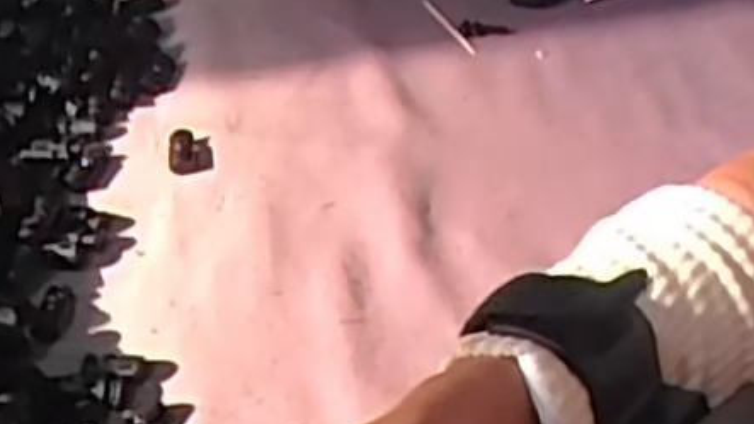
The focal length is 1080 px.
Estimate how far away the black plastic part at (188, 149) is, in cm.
57.2
